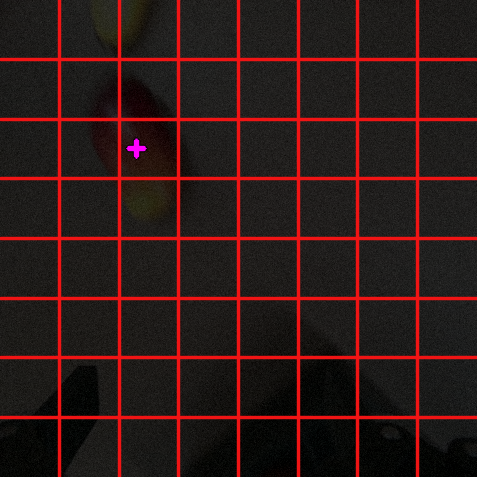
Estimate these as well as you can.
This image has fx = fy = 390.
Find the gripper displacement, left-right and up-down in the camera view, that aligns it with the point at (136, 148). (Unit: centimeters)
You'd go 7.1 cm left and 12.6 cm up.
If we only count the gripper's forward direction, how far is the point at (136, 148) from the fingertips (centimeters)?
16.3 cm along the approach axis.
